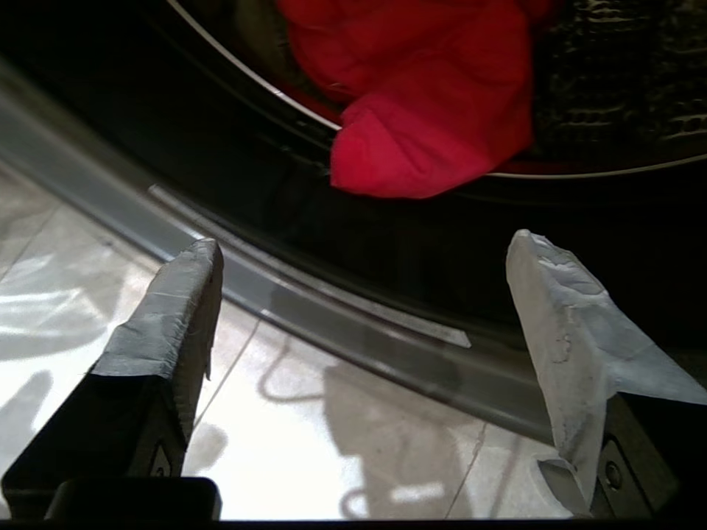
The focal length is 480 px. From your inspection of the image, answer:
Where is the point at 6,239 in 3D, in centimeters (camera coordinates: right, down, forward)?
(-47.1, -3.5, 61.9)

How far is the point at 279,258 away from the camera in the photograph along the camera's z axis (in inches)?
11.39

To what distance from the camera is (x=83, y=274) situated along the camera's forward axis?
0.618 m

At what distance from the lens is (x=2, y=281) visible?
1.991 ft

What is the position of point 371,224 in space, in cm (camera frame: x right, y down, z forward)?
(1.1, -2.5, 29.4)

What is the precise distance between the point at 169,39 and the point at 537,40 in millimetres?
224

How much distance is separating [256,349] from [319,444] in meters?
0.145

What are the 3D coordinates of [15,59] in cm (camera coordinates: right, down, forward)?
(-17.1, -10.4, 23.1)

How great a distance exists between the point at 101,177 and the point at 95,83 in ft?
0.255

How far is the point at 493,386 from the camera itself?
0.295m

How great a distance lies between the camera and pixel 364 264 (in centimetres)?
28.4

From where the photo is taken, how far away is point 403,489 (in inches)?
23.53

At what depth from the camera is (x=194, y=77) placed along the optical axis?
29.5 cm

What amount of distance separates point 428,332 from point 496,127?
0.130m

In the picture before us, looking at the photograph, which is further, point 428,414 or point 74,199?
point 428,414

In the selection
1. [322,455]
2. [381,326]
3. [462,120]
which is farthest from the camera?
[322,455]

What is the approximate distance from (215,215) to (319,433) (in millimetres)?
402

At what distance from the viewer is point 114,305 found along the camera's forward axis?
2.016ft

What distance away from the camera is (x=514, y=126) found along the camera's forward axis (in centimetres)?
28.2

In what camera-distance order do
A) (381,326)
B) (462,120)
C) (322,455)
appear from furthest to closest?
(322,455), (381,326), (462,120)

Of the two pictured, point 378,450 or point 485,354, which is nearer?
point 485,354

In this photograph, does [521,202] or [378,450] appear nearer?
[521,202]

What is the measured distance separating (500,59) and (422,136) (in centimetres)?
6.2
